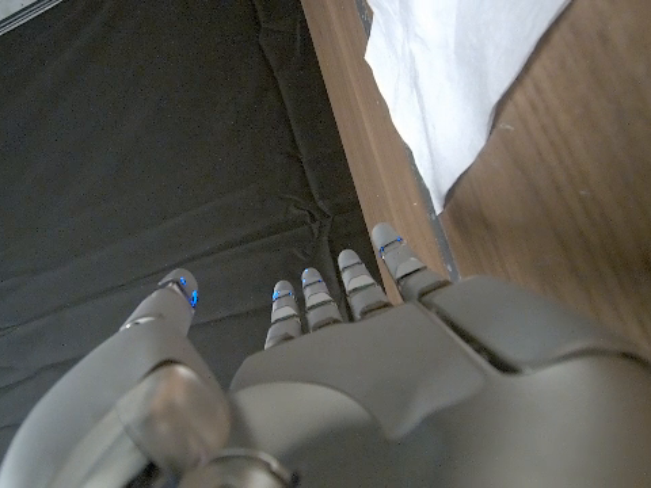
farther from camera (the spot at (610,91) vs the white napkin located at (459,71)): The white napkin located at (459,71).
